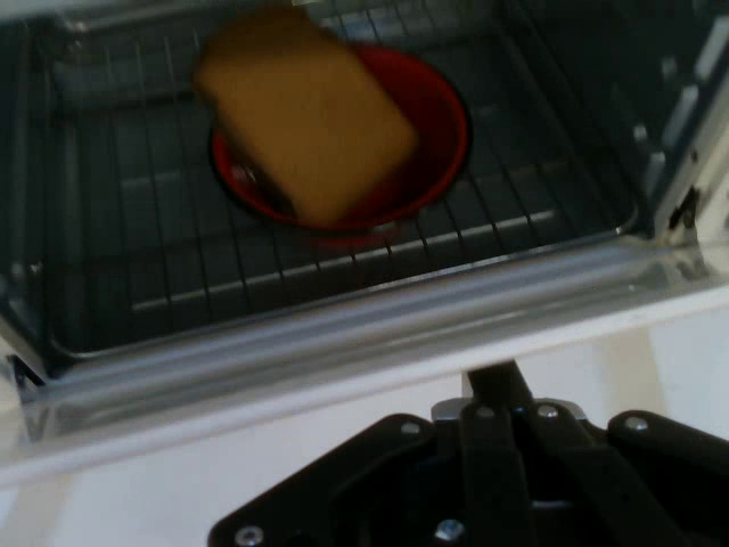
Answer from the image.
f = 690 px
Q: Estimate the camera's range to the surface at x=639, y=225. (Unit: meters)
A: 0.403 m.
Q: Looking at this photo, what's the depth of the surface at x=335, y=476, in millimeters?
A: 118 mm.
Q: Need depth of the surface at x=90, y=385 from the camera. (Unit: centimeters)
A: 35.0 cm.
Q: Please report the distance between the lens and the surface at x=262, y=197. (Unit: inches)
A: 18.3 in.
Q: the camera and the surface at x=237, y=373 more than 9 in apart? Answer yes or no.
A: Yes.
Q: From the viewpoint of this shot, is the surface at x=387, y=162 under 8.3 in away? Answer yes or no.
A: No.
